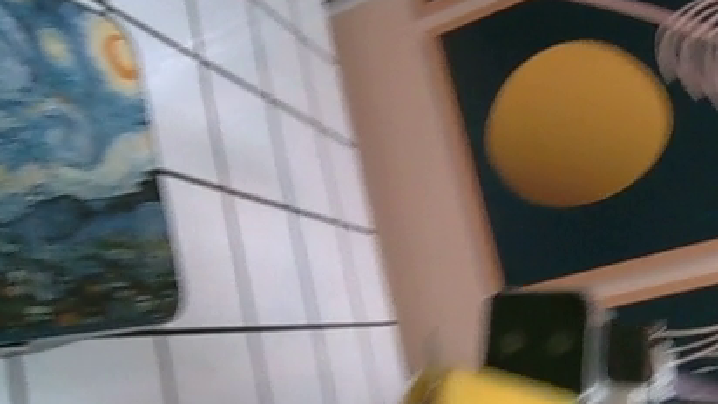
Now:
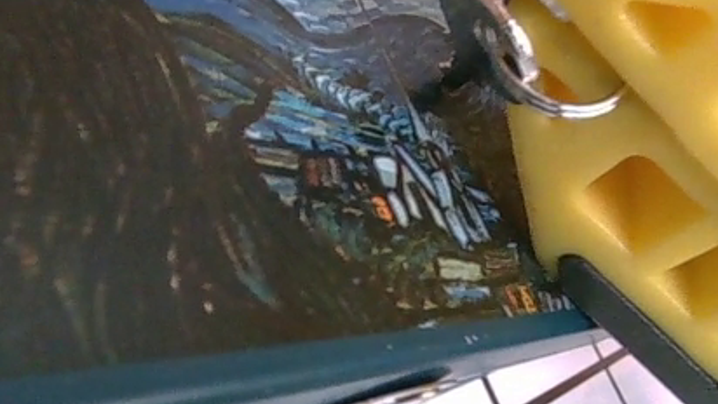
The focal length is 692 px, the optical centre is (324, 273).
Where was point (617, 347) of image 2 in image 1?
[270, 325]
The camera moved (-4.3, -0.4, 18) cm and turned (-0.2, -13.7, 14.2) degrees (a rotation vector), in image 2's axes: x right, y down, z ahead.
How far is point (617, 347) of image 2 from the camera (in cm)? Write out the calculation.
In image 1: (270, 325)
Lens distortion: small
Corrected for the turn = (270, 325) rotated by (0.2, 13.7, -14.2) degrees = (449, 314)
Disparity in x = 449 - 617 = -168 px
Pixels from centre = 449 - 324 = 125 px
Depth = (focal length * move right - pixels from centre * move ahead) / disparity = (692 * (-4.3) - 125 * 18) / (-168) = (-2975.6 - 2250) / (-168) = -5225.6 / (-168) = 31.1 cm
